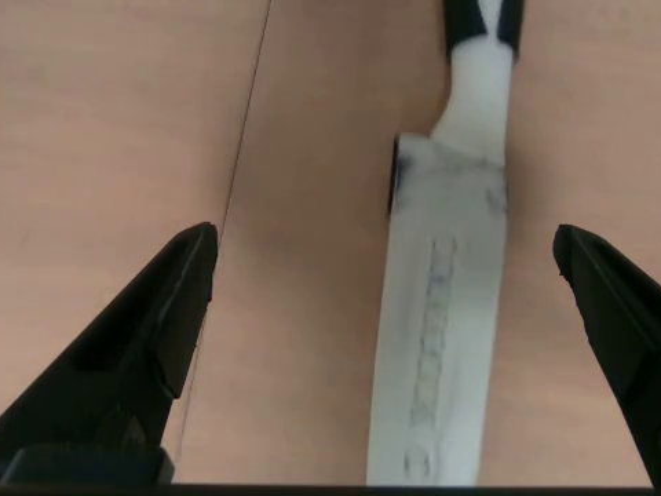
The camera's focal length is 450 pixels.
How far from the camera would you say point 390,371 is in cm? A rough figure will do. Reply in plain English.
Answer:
I'd estimate 18 cm.
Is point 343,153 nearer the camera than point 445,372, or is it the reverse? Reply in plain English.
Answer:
Point 445,372, I think.
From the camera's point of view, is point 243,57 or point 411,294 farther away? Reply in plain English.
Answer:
Point 243,57 is further away.
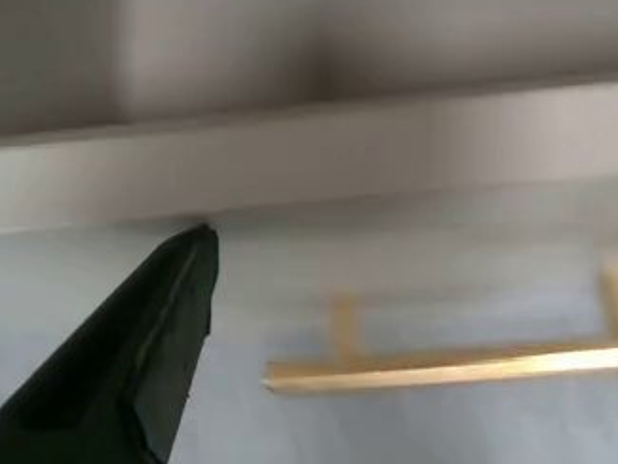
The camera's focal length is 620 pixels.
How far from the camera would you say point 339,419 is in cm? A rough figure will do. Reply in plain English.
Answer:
I'd estimate 29 cm.
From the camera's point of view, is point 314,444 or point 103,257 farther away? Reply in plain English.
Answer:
Point 314,444 is further away.
